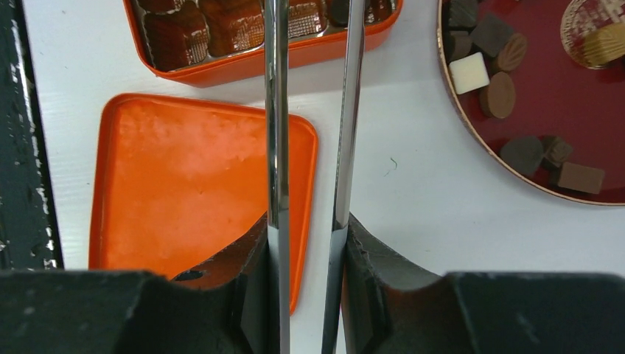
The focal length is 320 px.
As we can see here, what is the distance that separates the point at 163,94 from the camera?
27.6 cm

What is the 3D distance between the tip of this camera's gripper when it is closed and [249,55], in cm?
13.4

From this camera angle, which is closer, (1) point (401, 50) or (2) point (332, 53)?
(2) point (332, 53)

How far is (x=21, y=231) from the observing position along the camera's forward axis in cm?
28.2

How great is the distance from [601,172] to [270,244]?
306 millimetres

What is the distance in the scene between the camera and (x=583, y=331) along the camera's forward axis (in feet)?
0.100

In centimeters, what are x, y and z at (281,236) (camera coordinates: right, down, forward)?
(-0.9, 1.8, 10.0)

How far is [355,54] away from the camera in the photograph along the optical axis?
0.321 ft

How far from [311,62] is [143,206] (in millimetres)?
193

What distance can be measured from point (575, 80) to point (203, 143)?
328 millimetres

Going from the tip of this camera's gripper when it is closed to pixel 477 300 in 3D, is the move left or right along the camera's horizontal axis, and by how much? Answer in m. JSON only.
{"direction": "right", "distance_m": 0.019}

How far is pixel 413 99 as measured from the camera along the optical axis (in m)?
0.277

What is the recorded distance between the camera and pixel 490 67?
10.49 inches

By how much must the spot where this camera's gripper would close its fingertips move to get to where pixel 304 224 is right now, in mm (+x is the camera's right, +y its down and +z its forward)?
(-4, 24, 130)

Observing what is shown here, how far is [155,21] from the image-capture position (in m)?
0.232

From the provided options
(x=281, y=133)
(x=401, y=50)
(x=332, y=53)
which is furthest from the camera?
(x=401, y=50)

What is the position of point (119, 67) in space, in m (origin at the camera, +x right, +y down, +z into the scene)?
(-0.167, -0.096, 0.275)

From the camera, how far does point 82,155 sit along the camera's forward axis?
280 mm

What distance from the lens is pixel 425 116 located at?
0.914 ft

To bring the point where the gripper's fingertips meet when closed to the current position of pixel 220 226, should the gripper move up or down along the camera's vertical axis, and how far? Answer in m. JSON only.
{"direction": "down", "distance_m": 0.026}

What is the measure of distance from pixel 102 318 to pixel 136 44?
0.761 ft

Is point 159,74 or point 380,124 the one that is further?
point 380,124

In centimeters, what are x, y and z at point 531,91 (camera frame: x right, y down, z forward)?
(19.1, -7.6, 27.4)

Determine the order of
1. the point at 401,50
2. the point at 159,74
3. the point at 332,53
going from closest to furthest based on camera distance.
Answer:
the point at 159,74 < the point at 332,53 < the point at 401,50

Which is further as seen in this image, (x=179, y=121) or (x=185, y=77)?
(x=179, y=121)

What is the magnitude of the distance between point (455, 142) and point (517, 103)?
0.202 ft

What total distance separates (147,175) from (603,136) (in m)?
0.402
